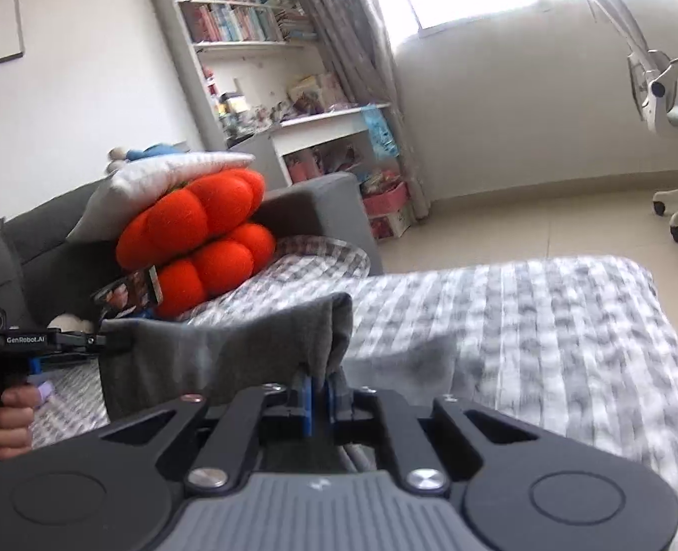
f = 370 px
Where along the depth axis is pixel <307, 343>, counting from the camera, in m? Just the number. 0.15
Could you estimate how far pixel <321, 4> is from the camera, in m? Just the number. 1.82
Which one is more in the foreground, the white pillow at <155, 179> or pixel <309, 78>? white pillow at <155, 179>
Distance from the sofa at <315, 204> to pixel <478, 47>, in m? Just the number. 1.65
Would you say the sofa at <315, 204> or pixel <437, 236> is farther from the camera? pixel <437, 236>
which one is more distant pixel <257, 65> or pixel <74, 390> pixel <257, 65>
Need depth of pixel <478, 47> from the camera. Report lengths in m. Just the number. 1.69
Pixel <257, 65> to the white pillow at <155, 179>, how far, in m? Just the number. 1.54
